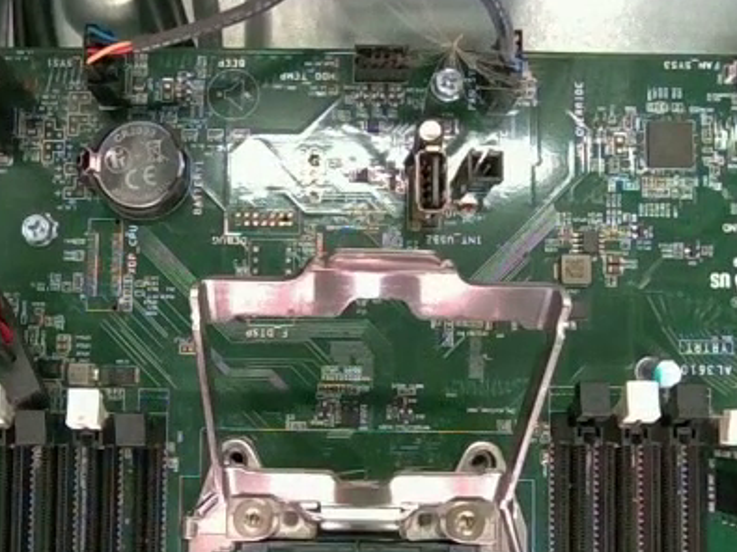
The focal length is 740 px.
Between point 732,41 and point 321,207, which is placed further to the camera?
point 732,41

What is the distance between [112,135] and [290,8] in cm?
5.9

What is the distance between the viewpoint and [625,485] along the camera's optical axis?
16.3cm

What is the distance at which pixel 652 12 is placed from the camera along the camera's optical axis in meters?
0.20

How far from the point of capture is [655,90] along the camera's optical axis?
183 millimetres

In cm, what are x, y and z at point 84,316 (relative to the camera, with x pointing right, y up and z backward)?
(-6.5, -0.9, -16.6)

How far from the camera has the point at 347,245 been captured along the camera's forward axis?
0.17 m

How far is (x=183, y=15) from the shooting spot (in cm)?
19.4

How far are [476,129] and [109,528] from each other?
0.12 meters

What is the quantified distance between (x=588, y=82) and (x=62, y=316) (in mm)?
135

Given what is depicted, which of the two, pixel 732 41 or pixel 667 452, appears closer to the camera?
pixel 667 452

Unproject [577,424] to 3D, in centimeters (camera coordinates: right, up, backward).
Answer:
(4.4, -3.2, -15.7)

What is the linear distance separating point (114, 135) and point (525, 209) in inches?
3.76

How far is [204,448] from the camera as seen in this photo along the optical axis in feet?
0.53

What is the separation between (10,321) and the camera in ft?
0.48

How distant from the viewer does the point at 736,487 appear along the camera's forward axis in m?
0.15

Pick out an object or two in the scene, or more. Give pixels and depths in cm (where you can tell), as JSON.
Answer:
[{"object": "green circuit board", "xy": [618, 254], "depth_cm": 17.6}, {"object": "cpu cover", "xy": [366, 284]}]

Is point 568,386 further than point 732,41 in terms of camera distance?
No
